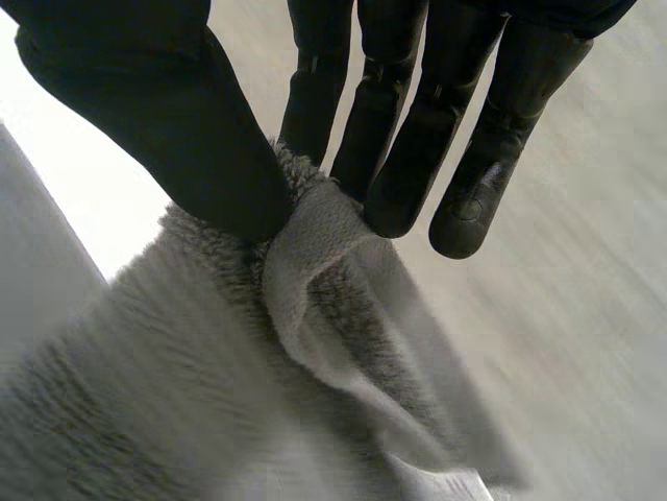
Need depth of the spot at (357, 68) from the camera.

roughly 24.3 in

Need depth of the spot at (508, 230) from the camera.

roughly 20.5 in

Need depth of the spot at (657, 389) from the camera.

roughly 17.8 in

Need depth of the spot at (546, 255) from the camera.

roughly 19.7 in

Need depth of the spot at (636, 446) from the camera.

roughly 18.0 in

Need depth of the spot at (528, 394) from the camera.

roughly 19.9 in

